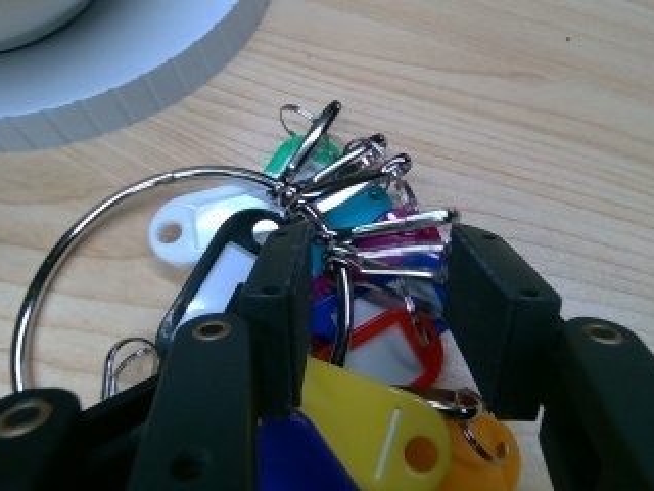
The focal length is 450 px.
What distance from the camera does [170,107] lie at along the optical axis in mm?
151

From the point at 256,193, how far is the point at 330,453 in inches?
2.82

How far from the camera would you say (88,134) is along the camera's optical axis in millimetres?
145

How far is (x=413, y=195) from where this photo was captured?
5.19 inches

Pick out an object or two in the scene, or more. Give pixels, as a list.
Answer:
- thin steel ring [72,234]

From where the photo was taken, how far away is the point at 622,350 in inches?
2.35

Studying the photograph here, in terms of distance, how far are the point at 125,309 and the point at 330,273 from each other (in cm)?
5.7

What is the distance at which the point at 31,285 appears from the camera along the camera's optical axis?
125 millimetres

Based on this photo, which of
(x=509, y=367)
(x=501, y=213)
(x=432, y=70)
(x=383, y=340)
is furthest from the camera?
(x=432, y=70)

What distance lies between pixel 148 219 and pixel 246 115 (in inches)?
1.84

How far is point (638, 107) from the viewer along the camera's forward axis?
147 mm

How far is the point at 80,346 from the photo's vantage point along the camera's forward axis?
120 mm

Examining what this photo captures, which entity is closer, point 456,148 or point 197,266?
point 197,266

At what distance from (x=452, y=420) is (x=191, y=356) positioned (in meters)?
0.065

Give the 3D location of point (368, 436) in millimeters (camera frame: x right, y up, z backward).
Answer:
(9, -40, -92)

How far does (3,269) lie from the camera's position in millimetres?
130

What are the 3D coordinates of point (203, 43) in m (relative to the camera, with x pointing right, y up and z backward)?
(-0.040, 0.066, -0.146)

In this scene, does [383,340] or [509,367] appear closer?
[509,367]
